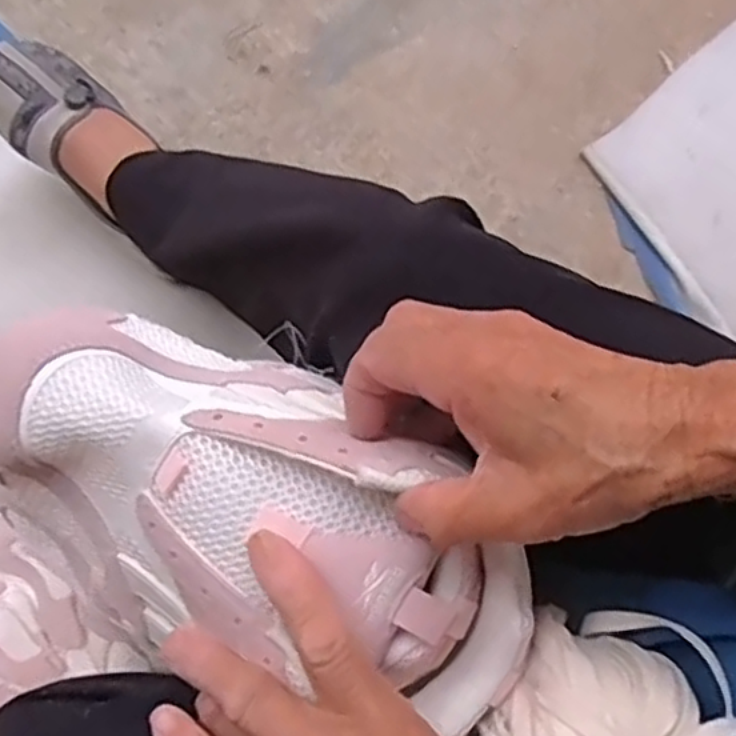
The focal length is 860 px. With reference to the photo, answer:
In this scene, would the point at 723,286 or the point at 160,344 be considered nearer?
the point at 160,344

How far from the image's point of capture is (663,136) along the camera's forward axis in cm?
79.0

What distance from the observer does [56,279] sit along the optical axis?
76.0 cm

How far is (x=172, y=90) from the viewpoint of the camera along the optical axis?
2.660 feet

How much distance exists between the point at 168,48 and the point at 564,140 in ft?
1.266

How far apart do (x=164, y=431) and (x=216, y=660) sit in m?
0.086

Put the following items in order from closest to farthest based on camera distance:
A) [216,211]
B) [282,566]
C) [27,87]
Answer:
[282,566] → [216,211] → [27,87]

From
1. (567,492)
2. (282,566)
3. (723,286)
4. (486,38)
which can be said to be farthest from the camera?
(486,38)

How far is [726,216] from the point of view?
2.543 ft

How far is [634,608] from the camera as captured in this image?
0.348 metres

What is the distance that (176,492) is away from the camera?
1.051 ft

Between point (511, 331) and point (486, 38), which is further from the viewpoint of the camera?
point (486, 38)

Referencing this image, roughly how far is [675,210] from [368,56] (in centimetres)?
32.3

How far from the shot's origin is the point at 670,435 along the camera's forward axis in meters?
0.258

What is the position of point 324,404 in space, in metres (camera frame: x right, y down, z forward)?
(-0.018, 0.015, 0.355)

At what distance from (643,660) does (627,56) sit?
0.653 metres

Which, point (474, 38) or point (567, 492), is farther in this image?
point (474, 38)

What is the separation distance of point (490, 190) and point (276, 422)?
1.716ft

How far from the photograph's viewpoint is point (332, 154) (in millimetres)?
798

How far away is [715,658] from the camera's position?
32.6 centimetres

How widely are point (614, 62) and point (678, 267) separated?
0.216 meters

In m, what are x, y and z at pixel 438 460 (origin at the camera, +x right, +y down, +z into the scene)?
(0.027, 0.036, 0.331)

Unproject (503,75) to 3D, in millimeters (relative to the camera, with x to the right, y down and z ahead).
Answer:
(130, -280, 819)
